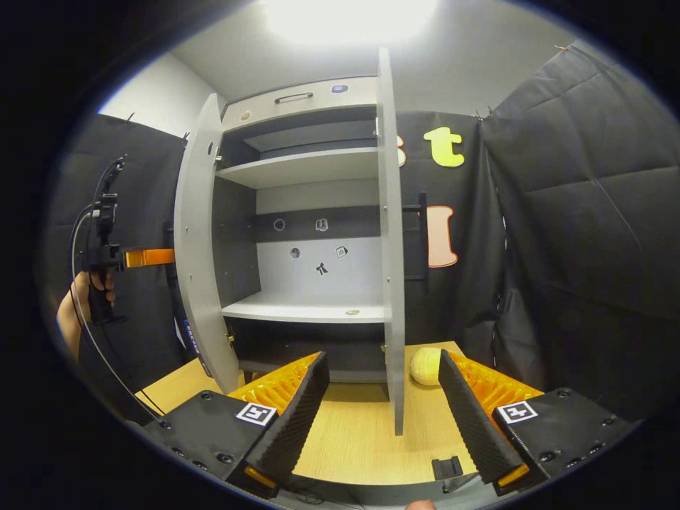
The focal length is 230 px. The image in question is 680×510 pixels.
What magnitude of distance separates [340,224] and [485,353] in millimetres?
1023

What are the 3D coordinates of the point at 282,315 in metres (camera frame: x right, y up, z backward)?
(-0.159, -0.182, -0.584)

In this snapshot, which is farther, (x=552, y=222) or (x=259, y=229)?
(x=259, y=229)

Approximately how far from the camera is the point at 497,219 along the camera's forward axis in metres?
0.914

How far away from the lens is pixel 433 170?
3.256 feet

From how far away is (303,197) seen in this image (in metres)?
0.813

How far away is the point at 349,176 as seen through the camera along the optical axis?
721 millimetres

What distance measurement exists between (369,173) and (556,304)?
0.853 metres

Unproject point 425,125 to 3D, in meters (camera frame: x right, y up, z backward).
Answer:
(0.426, 0.817, -0.998)

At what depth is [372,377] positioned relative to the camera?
1.757 feet

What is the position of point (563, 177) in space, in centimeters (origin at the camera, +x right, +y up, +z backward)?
(66.6, 29.0, -40.3)

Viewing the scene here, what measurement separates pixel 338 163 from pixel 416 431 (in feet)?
2.731

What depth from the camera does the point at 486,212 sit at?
94.7 centimetres

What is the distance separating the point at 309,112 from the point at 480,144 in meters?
0.982

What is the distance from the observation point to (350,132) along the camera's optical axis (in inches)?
25.76

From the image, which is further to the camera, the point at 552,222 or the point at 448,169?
the point at 448,169

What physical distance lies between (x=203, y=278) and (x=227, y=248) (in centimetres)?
16.0

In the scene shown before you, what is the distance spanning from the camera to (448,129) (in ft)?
3.195

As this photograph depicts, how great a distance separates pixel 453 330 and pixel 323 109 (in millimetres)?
1200

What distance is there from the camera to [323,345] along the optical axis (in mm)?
727

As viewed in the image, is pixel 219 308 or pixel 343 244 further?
pixel 343 244
